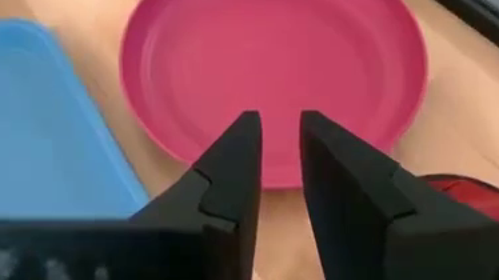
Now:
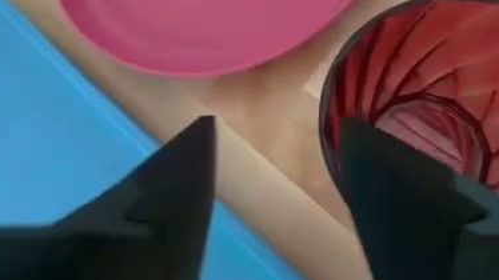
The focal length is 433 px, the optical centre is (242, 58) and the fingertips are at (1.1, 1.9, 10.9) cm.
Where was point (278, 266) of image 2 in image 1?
out of view
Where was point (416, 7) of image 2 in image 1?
[436, 181]
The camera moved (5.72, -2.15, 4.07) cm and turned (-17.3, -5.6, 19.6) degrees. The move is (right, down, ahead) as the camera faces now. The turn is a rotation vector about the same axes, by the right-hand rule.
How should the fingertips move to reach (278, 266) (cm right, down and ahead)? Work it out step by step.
Match in image 1: out of view, so can't triangulate
Depth by eye ~ 23.1 cm
Right of the camera = (x - centre x) * depth / focal length = (278 - 242) * 23.1 / 433 = 1.9 cm
Down from the camera = (y - centre y) * depth / focal length = (266 - 58) * 23.1 / 433 = 11.1 cm
Offset = (right, down, depth) - fingertips = (1.9, 11.1, 23.1) - (1.1, 1.9, 10.9) = (0.8, 9.2, 12.2) cm
Would the fingertips close on that exact spot? no
